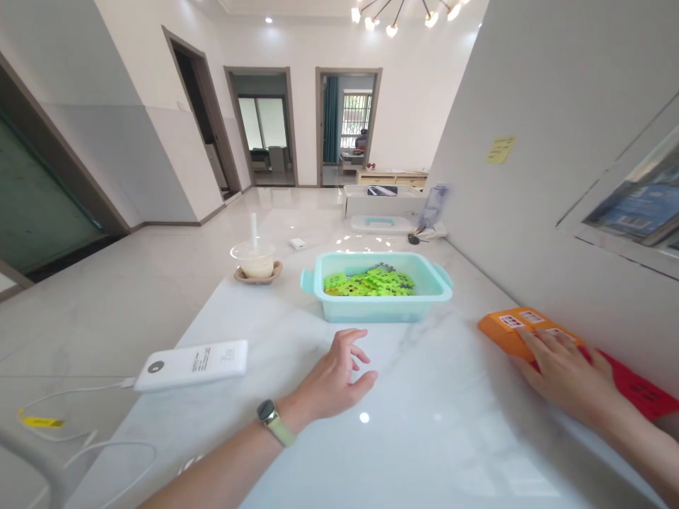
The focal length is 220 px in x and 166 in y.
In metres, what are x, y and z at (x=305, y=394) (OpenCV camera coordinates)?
(-0.043, 0.236, 0.278)

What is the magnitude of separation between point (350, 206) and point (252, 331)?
2.793ft

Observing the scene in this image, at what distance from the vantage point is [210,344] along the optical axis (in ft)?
1.197

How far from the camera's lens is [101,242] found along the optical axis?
100.96 inches

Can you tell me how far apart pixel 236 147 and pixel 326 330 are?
4015 mm

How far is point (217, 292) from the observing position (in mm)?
518

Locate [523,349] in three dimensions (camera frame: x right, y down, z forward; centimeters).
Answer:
(30.5, 21.0, 38.3)

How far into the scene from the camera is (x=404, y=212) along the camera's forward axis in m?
1.046

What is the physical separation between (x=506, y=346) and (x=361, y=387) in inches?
11.38

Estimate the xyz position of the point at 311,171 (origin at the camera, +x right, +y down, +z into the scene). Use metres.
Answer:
(-0.500, -1.968, 3.879)

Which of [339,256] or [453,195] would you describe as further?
[453,195]

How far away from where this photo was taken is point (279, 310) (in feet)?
1.535

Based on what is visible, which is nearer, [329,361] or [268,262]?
[329,361]

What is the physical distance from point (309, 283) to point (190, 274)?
184.3 centimetres

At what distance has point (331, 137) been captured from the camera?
20.269 ft

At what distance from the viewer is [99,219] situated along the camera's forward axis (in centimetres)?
224.1

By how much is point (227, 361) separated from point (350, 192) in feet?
3.428

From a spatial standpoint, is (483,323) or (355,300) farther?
(483,323)

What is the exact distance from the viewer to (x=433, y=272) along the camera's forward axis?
17.32 inches

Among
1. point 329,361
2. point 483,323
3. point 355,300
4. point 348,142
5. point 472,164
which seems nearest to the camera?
point 329,361

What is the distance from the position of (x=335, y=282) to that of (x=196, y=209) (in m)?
2.628

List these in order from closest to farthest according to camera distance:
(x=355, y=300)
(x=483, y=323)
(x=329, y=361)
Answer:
(x=329, y=361) → (x=355, y=300) → (x=483, y=323)

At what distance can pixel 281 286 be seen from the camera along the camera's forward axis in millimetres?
549
